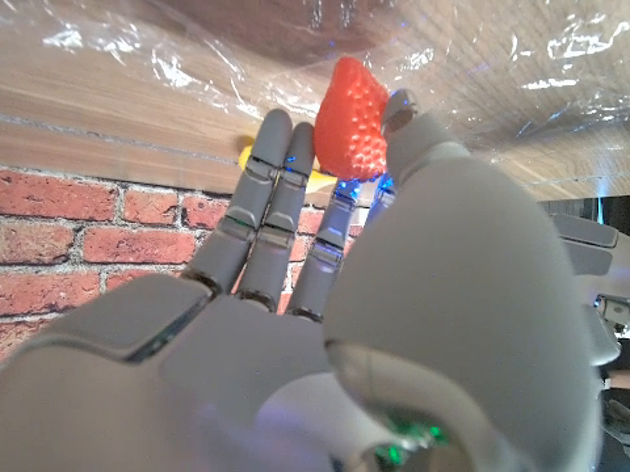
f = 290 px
pixel of the strawberry: (351, 118)
crinkled wrap (x, y): (166, 53)
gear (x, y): gear not found
depth of the spot at (410, 19): 0.125 m
the spot at (53, 182) camera depth: 0.484 m
